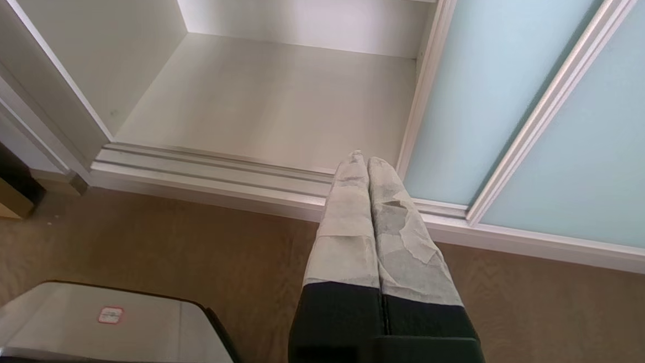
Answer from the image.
Q1. Range to the surface at (337, 6)?
A1. 95.4 centimetres

Q2. Are the camera and the surface at (15, 222) separated by more than 40 centimetres?
A2. Yes

Q3. how far away is the surface at (371, 125) from the camera in this shot
A3. 90.8 centimetres

Q4. How far off is the surface at (58, 175) from whoever took this picture?
A4. 84.6 centimetres

Q5. Tell me how far it is between the surface at (337, 6) and the surface at (58, 175).
A5. 81.2 centimetres

Q6. How much distance separates the camera from the surface at (67, 94)?
A6. 76.5 centimetres

